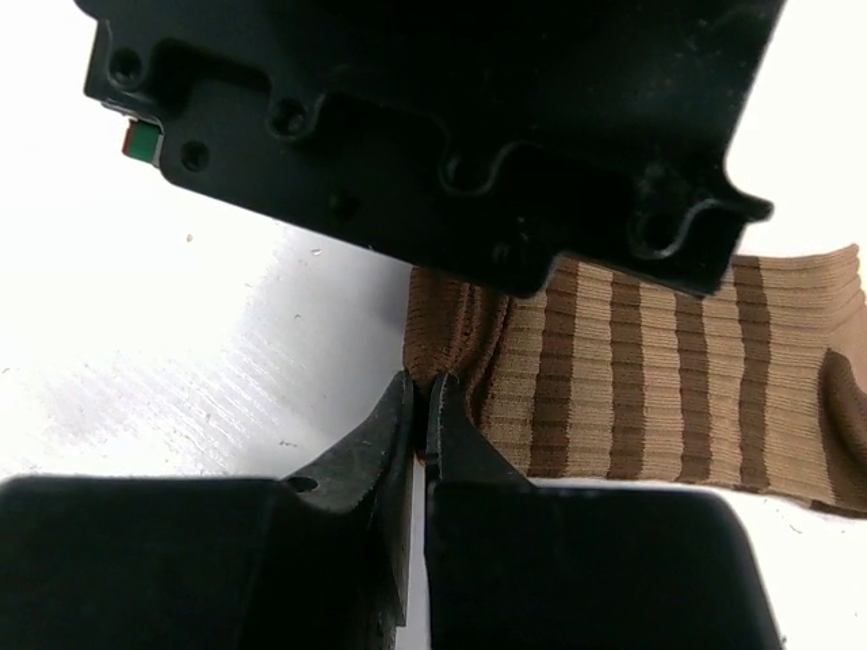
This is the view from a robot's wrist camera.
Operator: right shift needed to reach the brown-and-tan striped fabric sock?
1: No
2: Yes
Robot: 2: Yes
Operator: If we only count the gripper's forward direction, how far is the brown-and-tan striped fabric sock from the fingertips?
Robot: 0.6 inches
